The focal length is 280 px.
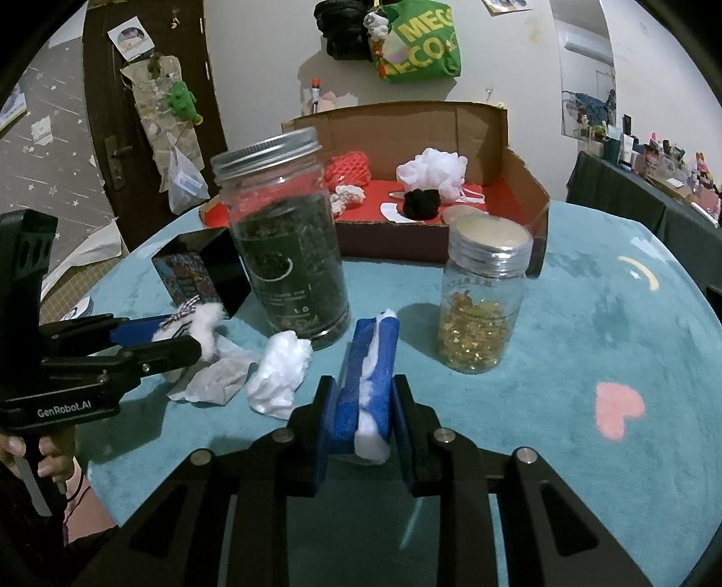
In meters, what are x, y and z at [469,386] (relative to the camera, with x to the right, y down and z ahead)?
(0.059, 0.040, 0.140)

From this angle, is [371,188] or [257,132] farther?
[257,132]

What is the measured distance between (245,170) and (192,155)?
145.0 centimetres

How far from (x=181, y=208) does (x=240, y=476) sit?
138.8 cm

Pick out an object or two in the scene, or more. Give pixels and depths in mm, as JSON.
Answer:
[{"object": "blue-and-white sponge", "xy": [367, 375], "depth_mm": 116}, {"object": "crumpled white wad", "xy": [279, 373], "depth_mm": 139}]

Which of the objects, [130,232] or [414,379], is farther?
[130,232]

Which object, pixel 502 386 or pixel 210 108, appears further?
pixel 210 108

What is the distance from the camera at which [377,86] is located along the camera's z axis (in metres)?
0.89

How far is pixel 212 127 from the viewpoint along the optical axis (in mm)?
1123

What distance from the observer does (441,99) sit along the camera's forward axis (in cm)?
85.8

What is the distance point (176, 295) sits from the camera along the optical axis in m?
0.21

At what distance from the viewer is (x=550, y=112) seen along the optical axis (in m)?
0.71

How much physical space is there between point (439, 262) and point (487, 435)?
0.15 meters

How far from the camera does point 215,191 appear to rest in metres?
1.29

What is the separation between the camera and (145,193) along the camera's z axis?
34.63 inches

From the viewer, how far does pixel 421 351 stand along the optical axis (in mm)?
163

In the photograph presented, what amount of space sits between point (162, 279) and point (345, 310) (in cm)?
16.8

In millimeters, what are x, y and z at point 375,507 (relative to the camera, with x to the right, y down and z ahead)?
(6, 84, 99)
